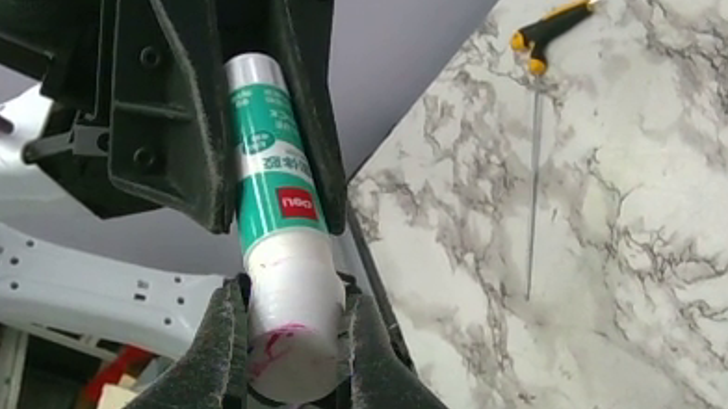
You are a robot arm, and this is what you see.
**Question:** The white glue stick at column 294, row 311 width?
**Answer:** The white glue stick at column 294, row 311: about 17mm.

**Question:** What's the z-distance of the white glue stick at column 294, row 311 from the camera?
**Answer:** About 131mm from the camera.

